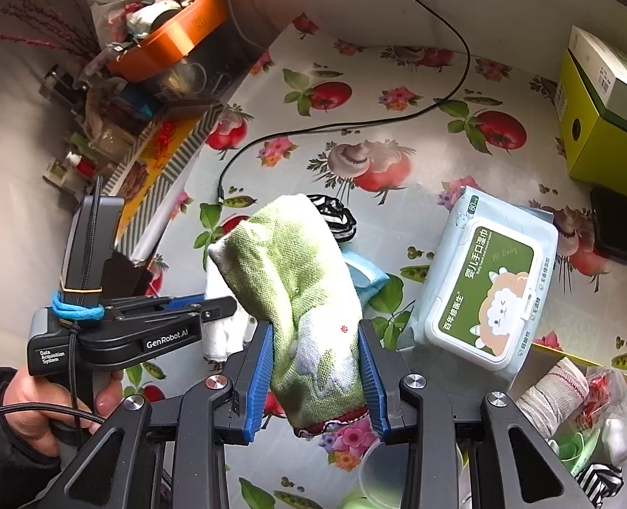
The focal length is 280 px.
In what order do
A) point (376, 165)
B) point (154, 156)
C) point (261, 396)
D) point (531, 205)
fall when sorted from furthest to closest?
1. point (154, 156)
2. point (376, 165)
3. point (531, 205)
4. point (261, 396)

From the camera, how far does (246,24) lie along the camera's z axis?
40.6cm

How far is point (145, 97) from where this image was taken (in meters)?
0.502

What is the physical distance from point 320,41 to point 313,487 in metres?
0.627

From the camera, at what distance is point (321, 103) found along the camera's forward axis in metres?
0.373

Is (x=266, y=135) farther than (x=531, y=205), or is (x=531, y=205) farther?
(x=266, y=135)

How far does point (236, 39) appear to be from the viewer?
436 millimetres

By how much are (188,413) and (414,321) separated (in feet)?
0.504

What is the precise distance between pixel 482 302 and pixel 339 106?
1.063 feet

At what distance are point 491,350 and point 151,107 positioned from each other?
753 mm

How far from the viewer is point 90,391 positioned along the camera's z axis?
0.125 meters

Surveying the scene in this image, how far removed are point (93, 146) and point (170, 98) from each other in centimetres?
22.2

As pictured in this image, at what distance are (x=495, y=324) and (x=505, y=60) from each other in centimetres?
40.2

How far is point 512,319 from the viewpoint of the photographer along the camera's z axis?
143mm

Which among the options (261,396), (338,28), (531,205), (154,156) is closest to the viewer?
(261,396)

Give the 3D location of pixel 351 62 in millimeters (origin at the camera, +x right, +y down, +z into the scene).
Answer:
(64, -321, 388)

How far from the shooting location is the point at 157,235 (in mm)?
423

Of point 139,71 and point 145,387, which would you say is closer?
point 145,387

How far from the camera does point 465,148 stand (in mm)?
269

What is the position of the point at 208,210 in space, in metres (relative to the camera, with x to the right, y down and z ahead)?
(-0.146, -0.062, 0.370)

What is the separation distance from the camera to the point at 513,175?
0.237 metres

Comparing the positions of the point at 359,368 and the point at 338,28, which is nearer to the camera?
the point at 359,368

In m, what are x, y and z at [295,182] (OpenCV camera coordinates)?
(-0.022, -0.087, 0.332)
